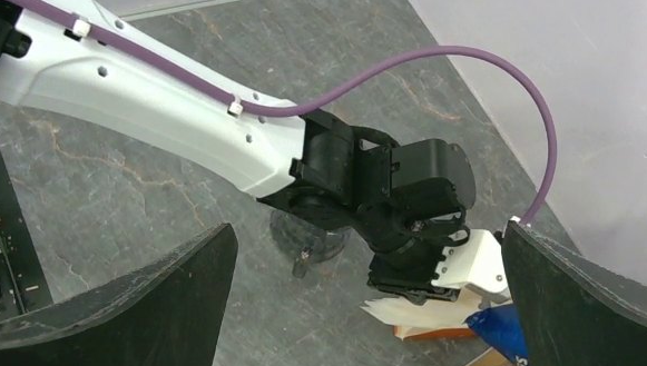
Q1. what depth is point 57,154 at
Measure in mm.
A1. Around 654 mm

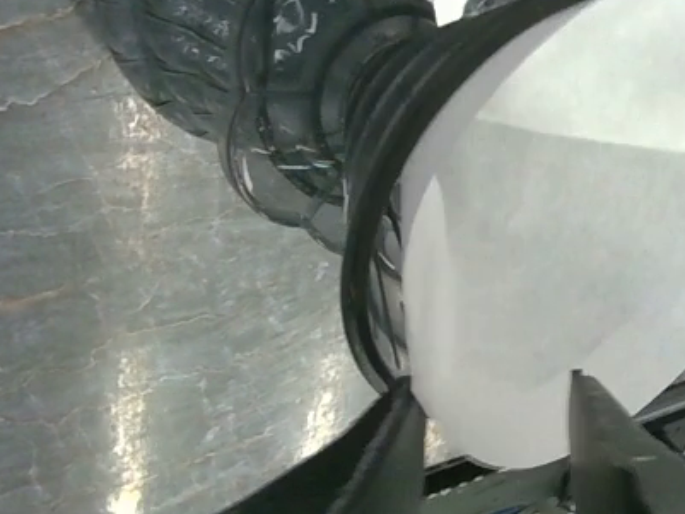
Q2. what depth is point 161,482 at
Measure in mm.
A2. Around 395 mm

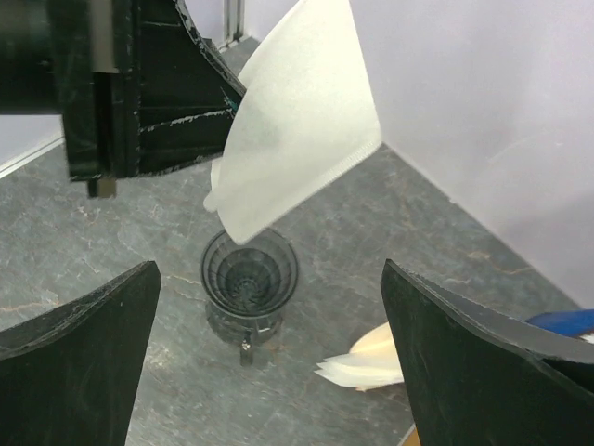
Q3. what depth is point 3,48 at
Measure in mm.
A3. Around 113 mm

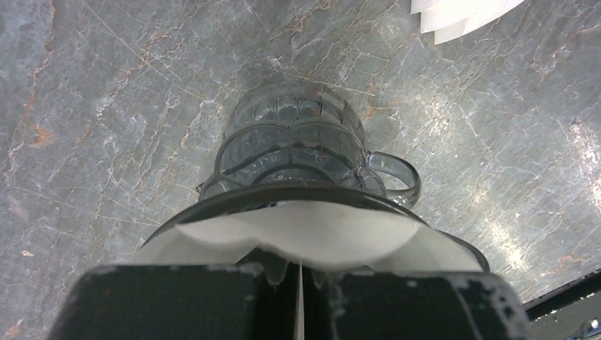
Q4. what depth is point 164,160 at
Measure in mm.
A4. Around 252 mm

